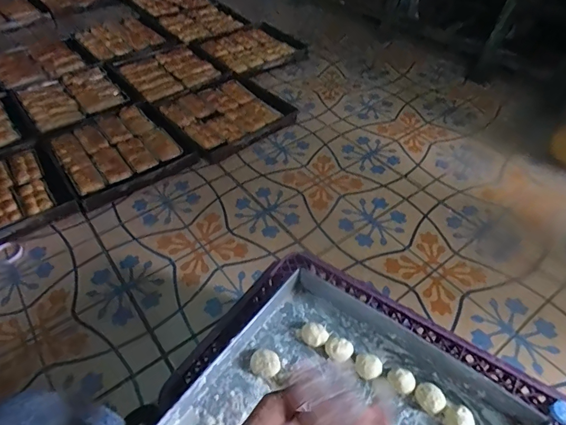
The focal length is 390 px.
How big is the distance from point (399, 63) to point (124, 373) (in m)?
1.88

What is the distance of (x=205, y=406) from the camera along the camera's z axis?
0.64 meters

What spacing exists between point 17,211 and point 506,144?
6.017 ft

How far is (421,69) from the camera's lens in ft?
6.58

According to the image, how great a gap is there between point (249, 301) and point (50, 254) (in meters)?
0.79

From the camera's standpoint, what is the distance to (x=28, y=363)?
100.8cm

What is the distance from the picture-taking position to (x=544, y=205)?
4.539 feet

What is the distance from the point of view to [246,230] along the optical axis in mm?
1289

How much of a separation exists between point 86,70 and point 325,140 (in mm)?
1165

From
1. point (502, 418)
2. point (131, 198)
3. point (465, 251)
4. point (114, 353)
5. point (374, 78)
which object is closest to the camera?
point (502, 418)

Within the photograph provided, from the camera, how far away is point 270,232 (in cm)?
128.6

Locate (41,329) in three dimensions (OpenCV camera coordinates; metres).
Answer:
(-0.654, 0.316, 1.064)

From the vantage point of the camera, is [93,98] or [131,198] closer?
[131,198]

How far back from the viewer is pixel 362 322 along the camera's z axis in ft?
2.48

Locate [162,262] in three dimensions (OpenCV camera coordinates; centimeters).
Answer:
(-36.5, 15.2, 119.0)

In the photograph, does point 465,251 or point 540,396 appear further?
point 465,251

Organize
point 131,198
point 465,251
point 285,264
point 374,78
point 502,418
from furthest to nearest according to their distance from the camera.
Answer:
point 374,78 > point 131,198 > point 465,251 > point 285,264 > point 502,418

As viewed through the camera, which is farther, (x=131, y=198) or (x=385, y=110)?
(x=385, y=110)

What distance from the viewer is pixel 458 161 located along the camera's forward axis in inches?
60.30

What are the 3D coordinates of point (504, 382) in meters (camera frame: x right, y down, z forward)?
(0.389, 0.299, 0.704)

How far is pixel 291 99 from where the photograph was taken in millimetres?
1789

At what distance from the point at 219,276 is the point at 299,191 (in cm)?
43.2

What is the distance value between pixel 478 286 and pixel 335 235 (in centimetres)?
43.4
